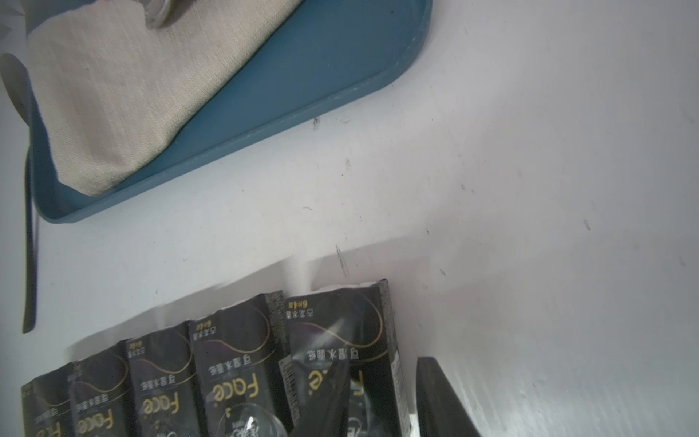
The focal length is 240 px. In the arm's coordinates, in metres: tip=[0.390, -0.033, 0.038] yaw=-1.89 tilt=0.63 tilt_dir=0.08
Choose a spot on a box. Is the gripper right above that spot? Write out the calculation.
Box: pixel (340, 321)
Where the gripper would land: (372, 365)
Error right in the picture: about -0.013 m
Error up in the picture: about 0.015 m
Picture right, in the arm's axes = (cos(yaw), sin(yaw)) = (cos(-1.89), sin(-1.89)) = (-0.314, -0.949)
Picture up, in the arm's axes = (-sin(yaw), cos(yaw)) = (0.949, -0.314)
Move = error right * picture right + error up * picture up = -0.013 * (-0.314, -0.949) + 0.015 * (0.949, -0.314) = (0.018, 0.008) m
Goal = tip + move = (0.390, -0.033) + (0.018, 0.008) = (0.408, -0.025) m
Length of the move = sqrt(0.018^2 + 0.008^2) = 0.01970 m
Lined up (within 0.02 m)? 0.01970 < 0.02, so yes
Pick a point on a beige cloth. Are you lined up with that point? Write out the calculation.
Beige cloth: pixel (122, 81)
Where the gripper would land: (372, 365)
Error right in the picture: about -0.170 m
Error up in the picture: about 0.146 m
Picture right, in the arm's axes = (cos(yaw), sin(yaw)) = (cos(-1.89), sin(-1.89)) = (-0.314, -0.949)
Picture up, in the arm's axes = (-sin(yaw), cos(yaw)) = (0.949, -0.314)
Move = error right * picture right + error up * picture up = -0.170 * (-0.314, -0.949) + 0.146 * (0.949, -0.314) = (0.192, 0.115) m
Goal = tip + move = (0.390, -0.033) + (0.192, 0.115) = (0.582, 0.082) m
Length of the move = sqrt(0.192^2 + 0.115^2) = 0.224 m
Lined up (within 0.02 m)? 0.224 >= 0.02, so no
